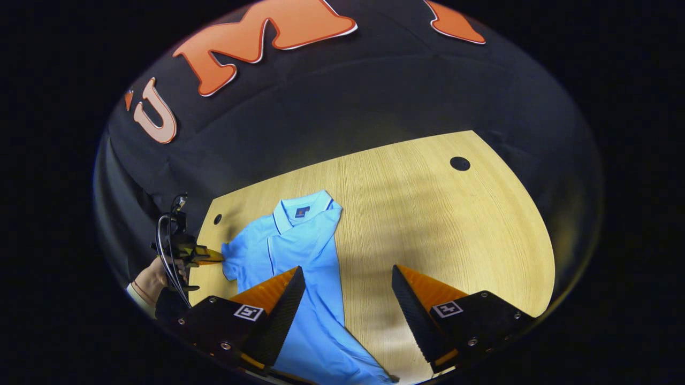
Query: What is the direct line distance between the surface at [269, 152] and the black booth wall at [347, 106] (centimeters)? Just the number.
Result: 26.7
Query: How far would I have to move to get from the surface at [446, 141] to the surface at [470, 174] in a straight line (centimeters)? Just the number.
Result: 15.7
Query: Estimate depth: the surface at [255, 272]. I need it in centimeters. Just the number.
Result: 35.6
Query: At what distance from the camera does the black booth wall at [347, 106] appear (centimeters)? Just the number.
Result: 34.0
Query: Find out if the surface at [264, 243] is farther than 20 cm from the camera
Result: Yes
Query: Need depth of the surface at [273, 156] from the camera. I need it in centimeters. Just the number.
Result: 47.9
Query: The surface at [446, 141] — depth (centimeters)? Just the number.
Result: 42.6
